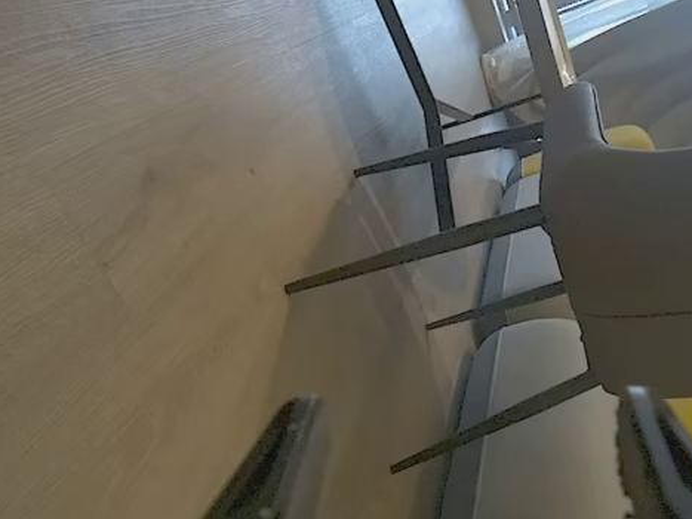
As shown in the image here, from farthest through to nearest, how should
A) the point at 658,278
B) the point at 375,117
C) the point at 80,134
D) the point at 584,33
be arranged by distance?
the point at 584,33, the point at 375,117, the point at 658,278, the point at 80,134

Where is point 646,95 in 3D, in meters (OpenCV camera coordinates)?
(1.404, -0.784, 3.284)

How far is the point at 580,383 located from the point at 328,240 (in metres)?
0.51

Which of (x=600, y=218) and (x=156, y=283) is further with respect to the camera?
(x=600, y=218)

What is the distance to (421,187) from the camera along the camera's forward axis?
193.0 cm

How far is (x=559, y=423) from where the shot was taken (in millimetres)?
1371

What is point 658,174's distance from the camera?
3.050 ft

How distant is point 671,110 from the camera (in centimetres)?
329.5

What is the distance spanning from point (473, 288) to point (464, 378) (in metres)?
0.39

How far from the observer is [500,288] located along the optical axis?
79.71 inches

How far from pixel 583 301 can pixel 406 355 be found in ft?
1.72

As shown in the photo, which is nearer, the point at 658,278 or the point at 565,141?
the point at 658,278

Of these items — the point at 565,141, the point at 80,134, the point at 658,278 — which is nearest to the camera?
the point at 80,134

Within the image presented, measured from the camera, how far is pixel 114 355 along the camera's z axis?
2.547 ft

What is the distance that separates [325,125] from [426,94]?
1.509ft

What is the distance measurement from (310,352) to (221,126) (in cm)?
35.2

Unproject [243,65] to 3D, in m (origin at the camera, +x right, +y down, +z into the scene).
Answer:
(-0.156, -0.306, 1.234)

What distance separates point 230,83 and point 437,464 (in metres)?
0.81

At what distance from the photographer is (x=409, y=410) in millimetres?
1407

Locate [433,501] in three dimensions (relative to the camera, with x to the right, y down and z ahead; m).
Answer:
(0.165, 0.469, 1.373)

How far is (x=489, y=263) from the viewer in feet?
7.25

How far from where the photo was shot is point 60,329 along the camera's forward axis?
728mm

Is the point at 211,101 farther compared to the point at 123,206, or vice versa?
the point at 211,101
